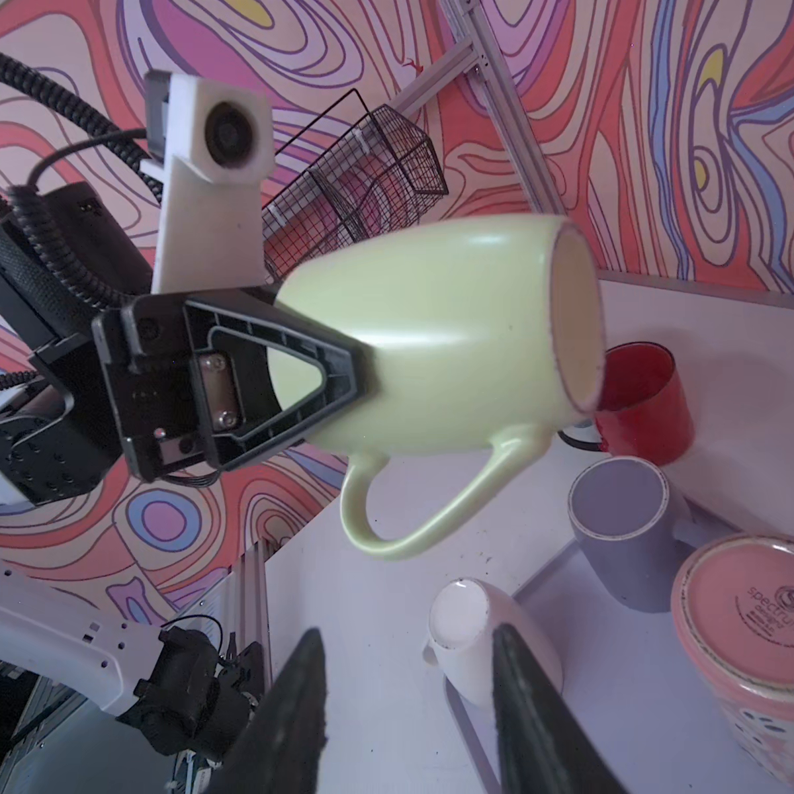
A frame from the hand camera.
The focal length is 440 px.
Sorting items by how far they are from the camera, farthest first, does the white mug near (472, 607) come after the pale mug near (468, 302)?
no
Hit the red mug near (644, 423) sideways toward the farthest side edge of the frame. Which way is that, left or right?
left
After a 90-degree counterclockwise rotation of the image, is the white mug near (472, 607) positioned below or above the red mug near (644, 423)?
below
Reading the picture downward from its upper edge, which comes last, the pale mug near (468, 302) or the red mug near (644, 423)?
the red mug
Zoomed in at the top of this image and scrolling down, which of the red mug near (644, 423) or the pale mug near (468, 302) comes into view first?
the pale mug
